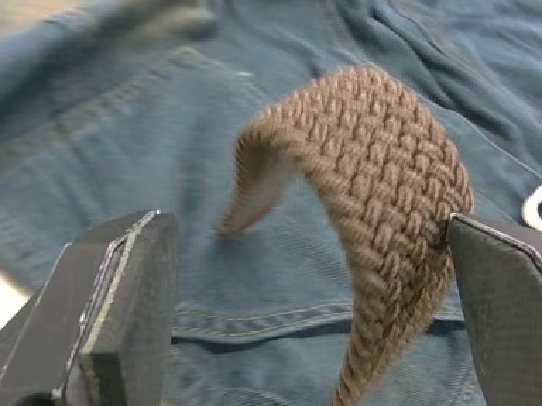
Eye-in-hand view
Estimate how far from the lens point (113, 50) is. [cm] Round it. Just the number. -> 30
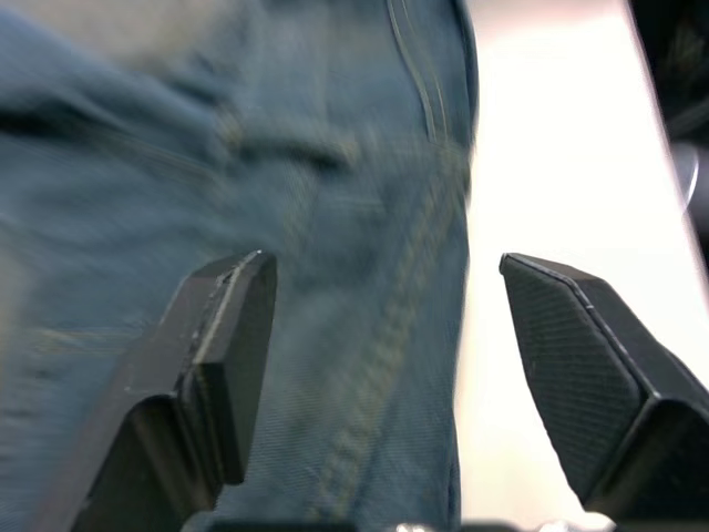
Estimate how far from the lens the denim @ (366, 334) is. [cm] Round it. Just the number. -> 16
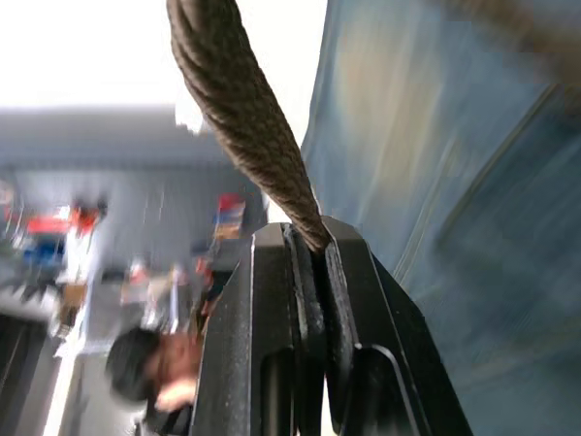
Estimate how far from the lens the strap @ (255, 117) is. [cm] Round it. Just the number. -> 6
